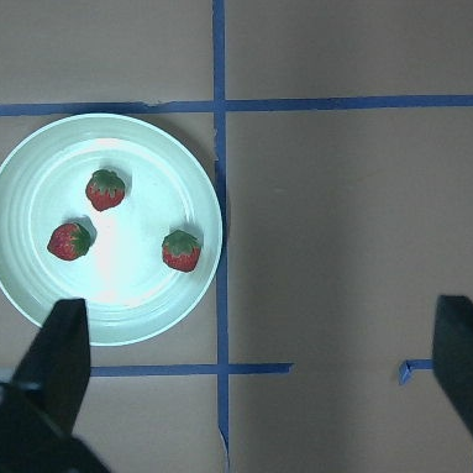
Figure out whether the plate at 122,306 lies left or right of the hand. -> Left!
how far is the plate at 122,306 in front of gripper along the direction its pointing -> Something like 12.7 inches.
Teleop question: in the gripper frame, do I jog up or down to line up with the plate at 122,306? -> You'd move down.
